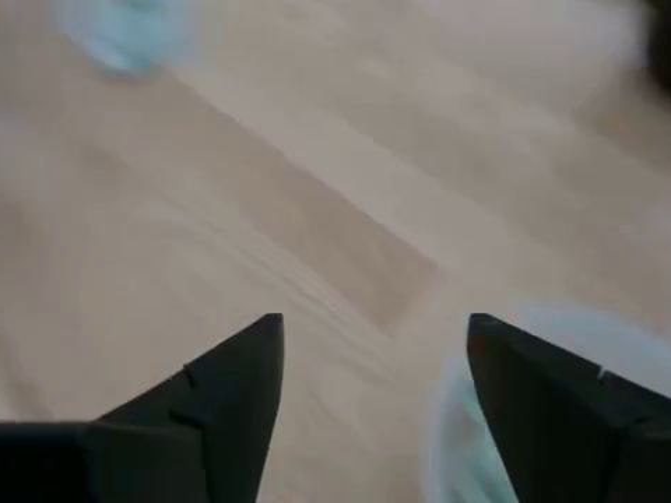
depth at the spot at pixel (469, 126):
11.7 in.
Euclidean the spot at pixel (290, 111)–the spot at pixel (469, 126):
4.8 in.
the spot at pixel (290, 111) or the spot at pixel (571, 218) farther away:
The spot at pixel (290, 111).
